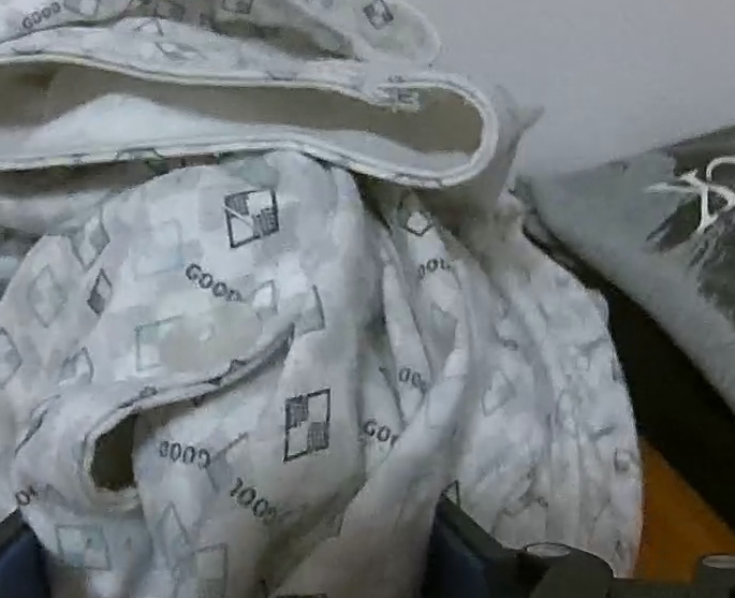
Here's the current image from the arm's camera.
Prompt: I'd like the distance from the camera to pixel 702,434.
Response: approx. 261 millimeters

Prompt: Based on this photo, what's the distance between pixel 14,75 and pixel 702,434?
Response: approx. 240 millimeters

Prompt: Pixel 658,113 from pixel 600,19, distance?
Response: approx. 67 millimeters

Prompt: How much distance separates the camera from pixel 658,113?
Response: approx. 395 millimeters

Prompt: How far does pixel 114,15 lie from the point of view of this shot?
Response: approx. 190 millimeters

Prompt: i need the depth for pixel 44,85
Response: approx. 179 millimeters

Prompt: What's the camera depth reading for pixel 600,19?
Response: approx. 354 millimeters

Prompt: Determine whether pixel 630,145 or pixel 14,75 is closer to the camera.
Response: pixel 14,75

